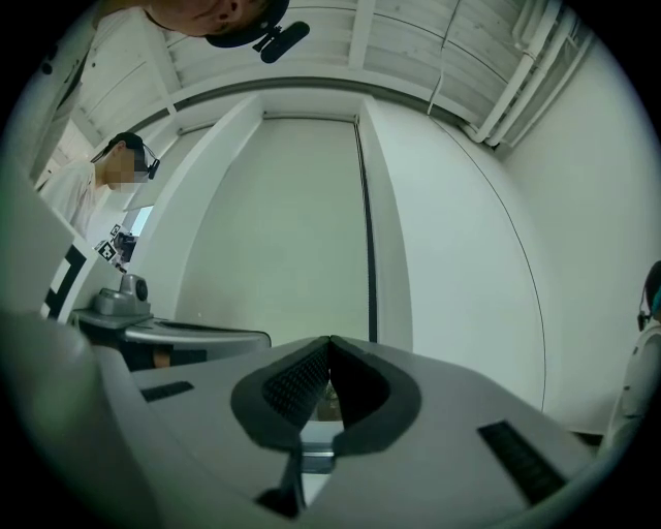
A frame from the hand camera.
Can you tell how far the spot at pixel (391, 198) is from the camera (m)?
=> 0.453 m
Can you tell how far the blind at (289, 239) is from the camera (m)?
=> 0.561 m
Can you tell how far the spot at pixel (209, 309) is from the camera (m)?
=> 0.439 m
Can you tell how far the spot at pixel (332, 196) is from the camera (m)?
=> 0.655 m
Can you tell how far the spot at pixel (312, 237) is from the camera (m)?
=> 0.575 m
Can you tell how far the spot at pixel (252, 142) is from the camera (m)?
=> 0.758 m
If you measured straight from the spot at pixel (311, 324) to the blind at (289, 239) with a ruler, what would you get (m)?
=> 0.311 m
Looking at this photo, what's the depth of the spot at pixel (238, 285) (m)?
=> 0.481 m
